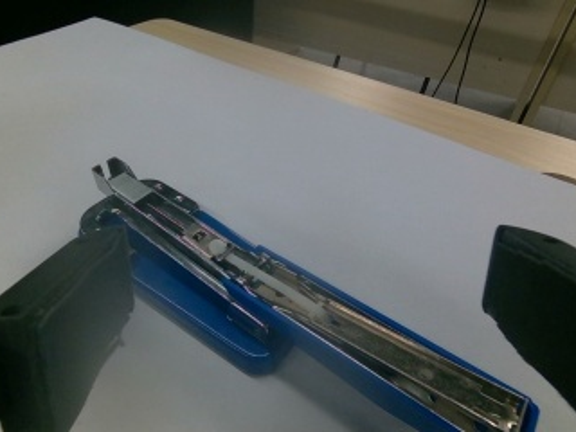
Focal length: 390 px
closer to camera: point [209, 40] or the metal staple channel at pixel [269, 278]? the metal staple channel at pixel [269, 278]
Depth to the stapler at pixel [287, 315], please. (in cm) ~14.7 centimeters
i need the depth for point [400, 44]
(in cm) ~133.6 centimeters
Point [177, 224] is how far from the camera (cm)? ~18.2 centimeters
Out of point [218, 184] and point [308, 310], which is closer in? point [308, 310]
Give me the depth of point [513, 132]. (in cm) ~34.7 centimeters
